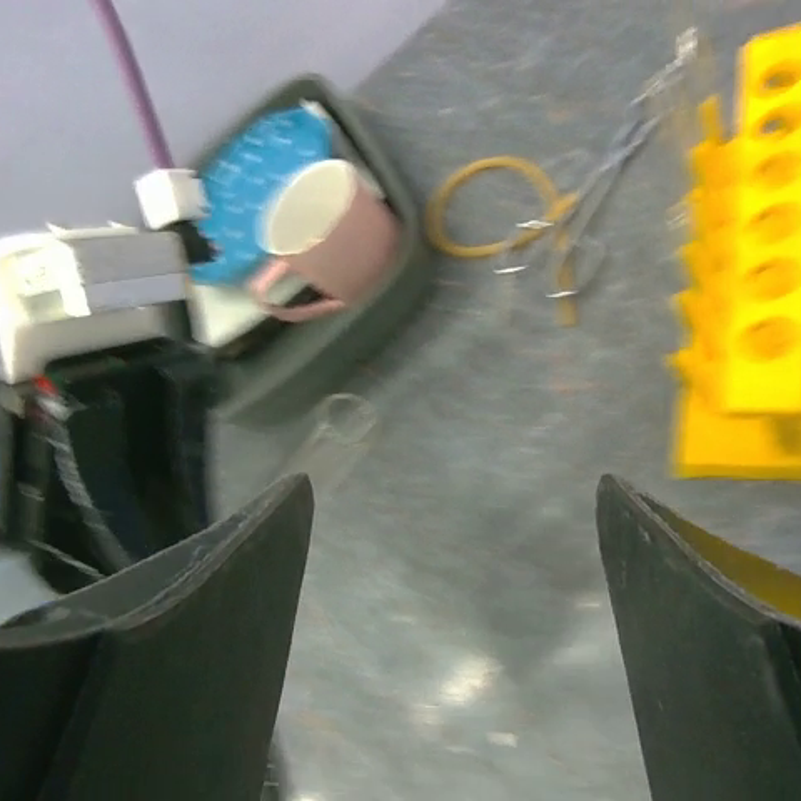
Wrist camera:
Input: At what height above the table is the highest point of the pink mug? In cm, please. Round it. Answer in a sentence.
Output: Its top is 12 cm up.
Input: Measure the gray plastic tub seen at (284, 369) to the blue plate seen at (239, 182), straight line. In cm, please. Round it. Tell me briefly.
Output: About 27 cm, straight-line.
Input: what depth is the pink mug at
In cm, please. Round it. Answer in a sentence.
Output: The camera is 46 cm from the pink mug.
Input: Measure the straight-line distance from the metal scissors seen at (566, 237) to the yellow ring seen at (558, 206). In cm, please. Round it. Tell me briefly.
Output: Around 3 cm.
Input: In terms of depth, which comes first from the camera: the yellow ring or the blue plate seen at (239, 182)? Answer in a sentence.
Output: The yellow ring is nearer.
